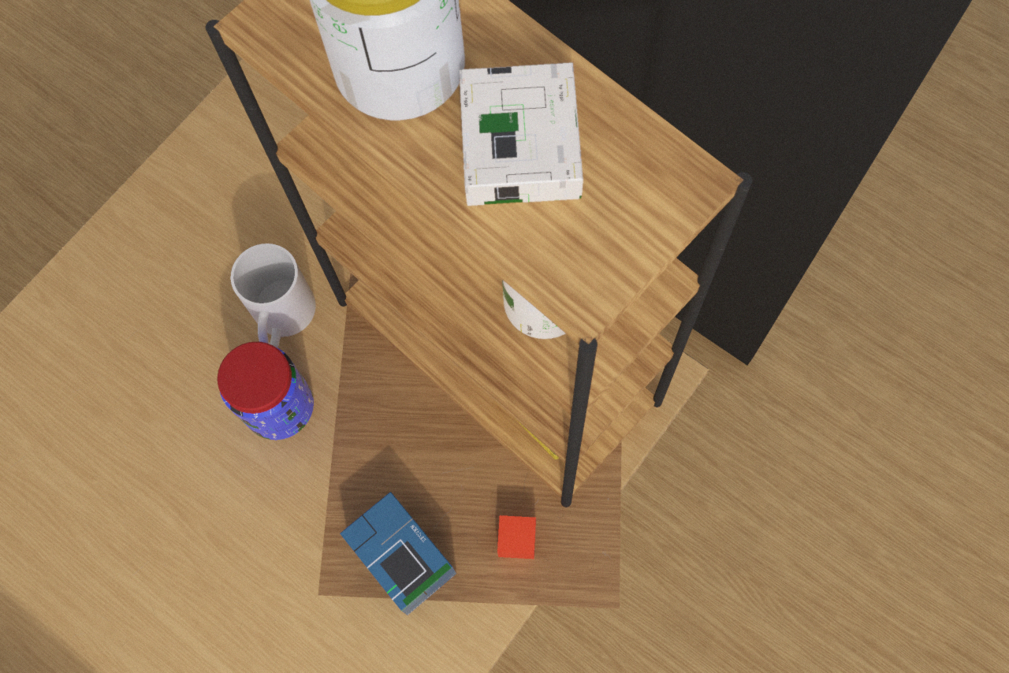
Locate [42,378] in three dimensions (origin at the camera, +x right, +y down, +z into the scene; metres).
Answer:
(-0.528, 0.048, 1.246)

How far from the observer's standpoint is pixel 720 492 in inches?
80.07

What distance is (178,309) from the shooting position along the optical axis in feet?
4.164

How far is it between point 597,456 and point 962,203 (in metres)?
1.379

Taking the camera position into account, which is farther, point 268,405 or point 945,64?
point 945,64

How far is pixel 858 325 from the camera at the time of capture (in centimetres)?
213.3

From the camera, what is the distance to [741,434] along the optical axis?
206.8cm

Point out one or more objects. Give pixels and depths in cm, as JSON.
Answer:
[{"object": "jar", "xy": [265, 390], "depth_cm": 110.8}, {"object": "mug", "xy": [269, 283], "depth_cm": 127.0}]

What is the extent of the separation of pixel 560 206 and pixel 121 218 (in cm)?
78.5

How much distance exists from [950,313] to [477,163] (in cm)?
170.4

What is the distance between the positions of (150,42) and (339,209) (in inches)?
67.18

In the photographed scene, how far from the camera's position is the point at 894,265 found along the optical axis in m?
2.171

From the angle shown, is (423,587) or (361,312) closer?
(423,587)

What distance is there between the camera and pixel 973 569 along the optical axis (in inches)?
77.77

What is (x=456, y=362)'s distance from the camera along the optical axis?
1.039 m

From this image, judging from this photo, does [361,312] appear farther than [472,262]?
Yes

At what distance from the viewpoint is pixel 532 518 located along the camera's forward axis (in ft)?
3.740

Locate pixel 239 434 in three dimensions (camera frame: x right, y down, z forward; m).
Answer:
(-0.297, 0.110, 1.218)
